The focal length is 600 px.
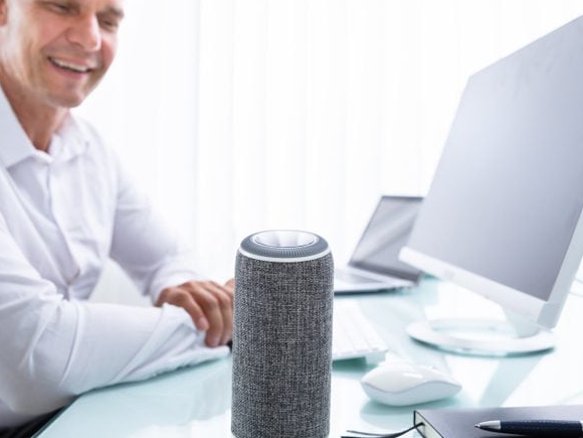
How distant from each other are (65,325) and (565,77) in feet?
2.38

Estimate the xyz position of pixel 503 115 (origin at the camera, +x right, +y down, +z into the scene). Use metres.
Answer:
(0.33, -0.16, 0.96)

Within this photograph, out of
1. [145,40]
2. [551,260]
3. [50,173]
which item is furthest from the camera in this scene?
[145,40]

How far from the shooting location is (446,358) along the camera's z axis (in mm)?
865

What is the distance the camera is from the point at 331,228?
2209 millimetres

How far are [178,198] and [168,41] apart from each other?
59cm

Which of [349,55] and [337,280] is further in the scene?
[349,55]

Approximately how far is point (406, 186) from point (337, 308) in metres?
1.24

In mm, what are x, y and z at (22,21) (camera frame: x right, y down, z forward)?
(-596, -437, 1287)

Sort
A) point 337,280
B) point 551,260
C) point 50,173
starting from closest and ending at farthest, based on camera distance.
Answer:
point 551,260 → point 50,173 → point 337,280

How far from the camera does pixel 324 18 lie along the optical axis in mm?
2206

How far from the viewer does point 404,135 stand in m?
2.22

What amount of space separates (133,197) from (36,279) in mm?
741

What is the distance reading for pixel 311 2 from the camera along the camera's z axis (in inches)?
86.6

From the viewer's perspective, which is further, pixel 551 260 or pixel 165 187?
pixel 165 187

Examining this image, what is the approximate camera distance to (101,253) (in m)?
1.36

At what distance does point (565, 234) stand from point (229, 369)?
17.8 inches

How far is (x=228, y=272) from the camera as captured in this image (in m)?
2.23

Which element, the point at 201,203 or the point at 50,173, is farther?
the point at 201,203

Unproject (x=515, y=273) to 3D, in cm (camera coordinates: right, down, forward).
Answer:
(28, 7, 76)

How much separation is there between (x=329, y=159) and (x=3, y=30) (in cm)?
122

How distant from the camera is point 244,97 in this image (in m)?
2.22

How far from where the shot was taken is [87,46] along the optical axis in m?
1.33
